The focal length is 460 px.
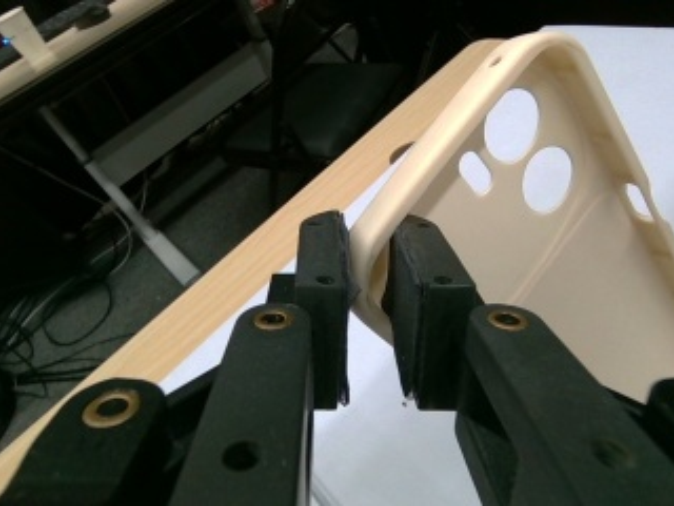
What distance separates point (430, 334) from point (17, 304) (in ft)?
6.548

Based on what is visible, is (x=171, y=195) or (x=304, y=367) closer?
(x=304, y=367)

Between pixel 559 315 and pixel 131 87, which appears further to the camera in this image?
pixel 131 87

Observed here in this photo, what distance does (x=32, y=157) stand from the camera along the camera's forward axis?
1.496 metres

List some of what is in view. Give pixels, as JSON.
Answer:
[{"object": "case", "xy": [573, 243]}]

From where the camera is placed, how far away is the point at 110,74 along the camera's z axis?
1507 millimetres

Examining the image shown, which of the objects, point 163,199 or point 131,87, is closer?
point 131,87

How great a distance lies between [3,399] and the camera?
50.73 inches

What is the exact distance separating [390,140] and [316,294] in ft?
1.565

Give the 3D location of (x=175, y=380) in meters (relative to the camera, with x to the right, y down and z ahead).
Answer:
(-0.133, 0.105, 0.376)

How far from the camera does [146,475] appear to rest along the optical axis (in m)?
0.055

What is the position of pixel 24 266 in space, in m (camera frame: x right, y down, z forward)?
(-1.053, 0.046, 1.528)

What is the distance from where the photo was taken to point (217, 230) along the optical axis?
5.171ft

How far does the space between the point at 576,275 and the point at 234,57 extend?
167.3 cm

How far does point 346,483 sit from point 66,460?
10.07 inches

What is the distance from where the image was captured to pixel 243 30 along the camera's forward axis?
66.72 inches

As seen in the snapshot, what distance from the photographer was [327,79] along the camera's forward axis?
1134 mm

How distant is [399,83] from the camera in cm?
108.4
